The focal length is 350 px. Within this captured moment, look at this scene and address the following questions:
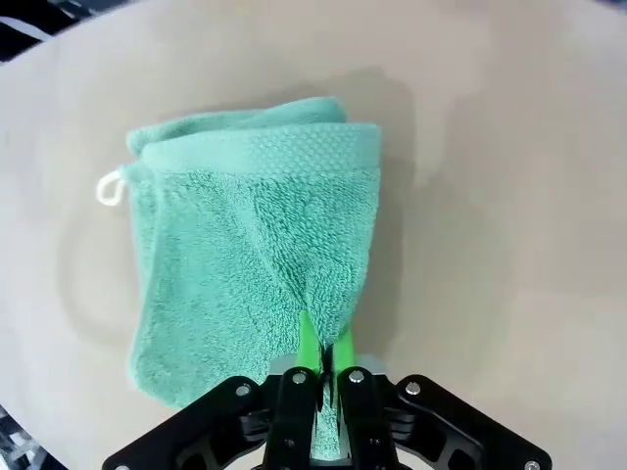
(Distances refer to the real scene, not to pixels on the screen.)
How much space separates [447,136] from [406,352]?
0.405 ft

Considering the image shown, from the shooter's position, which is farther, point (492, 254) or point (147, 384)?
point (147, 384)

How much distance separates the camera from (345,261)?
0.472 feet

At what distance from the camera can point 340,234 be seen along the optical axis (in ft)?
0.467

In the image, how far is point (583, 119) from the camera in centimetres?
14.6

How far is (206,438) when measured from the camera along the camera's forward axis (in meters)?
0.093

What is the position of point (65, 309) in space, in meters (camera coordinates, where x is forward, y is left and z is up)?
(0.293, 0.253, -0.067)

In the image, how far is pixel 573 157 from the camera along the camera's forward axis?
15.2 centimetres

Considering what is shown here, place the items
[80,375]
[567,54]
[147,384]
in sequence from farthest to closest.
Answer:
[80,375]
[147,384]
[567,54]

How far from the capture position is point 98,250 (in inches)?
10.24

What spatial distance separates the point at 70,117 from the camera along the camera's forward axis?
0.826ft

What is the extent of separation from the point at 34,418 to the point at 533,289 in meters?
0.663

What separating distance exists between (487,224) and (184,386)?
20.2 centimetres

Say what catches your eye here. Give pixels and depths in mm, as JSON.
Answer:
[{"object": "green towel", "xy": [246, 255], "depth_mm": 176}]

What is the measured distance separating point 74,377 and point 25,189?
213 millimetres

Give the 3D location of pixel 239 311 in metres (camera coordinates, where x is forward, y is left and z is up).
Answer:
(0.185, 0.040, -0.036)

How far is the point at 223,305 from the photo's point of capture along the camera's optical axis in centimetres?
18.8

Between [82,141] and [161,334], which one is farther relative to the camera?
[82,141]
